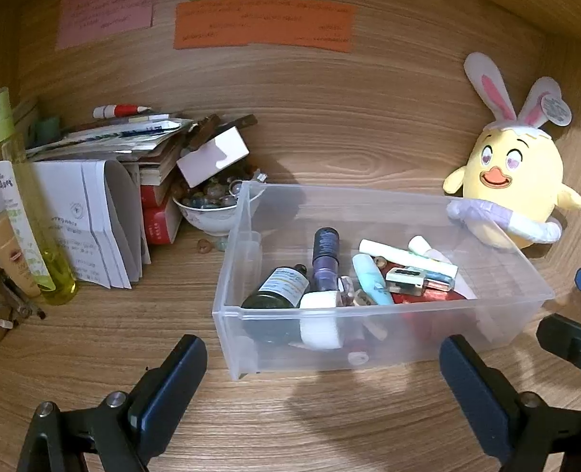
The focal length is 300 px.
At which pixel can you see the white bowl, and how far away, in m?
[214, 217], 0.292 m

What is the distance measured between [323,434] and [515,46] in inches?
21.37

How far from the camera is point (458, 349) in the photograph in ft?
0.286

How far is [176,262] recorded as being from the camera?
29.7cm

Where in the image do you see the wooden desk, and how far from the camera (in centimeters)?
[305,463], 14.2 centimeters

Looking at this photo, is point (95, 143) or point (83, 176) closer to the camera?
point (83, 176)

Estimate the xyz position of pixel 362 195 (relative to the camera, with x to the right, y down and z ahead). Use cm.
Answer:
(7.1, -4.1, 28.5)

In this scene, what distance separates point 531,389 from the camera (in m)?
0.165

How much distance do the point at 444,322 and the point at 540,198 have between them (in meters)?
0.240

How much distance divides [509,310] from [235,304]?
194 millimetres

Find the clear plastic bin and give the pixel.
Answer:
(491, 277)

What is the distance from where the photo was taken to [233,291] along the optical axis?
0.175 meters

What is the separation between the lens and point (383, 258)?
29.0cm

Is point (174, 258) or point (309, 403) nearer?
point (309, 403)

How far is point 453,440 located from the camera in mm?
145

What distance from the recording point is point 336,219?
0.301 metres

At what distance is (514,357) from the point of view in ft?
0.642

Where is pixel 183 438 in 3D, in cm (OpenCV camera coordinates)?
(-7.5, 13.0, 15.1)

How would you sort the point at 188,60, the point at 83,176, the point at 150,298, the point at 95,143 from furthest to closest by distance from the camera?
the point at 188,60, the point at 150,298, the point at 95,143, the point at 83,176

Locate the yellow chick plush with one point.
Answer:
(515, 186)

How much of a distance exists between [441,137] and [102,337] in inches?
18.84
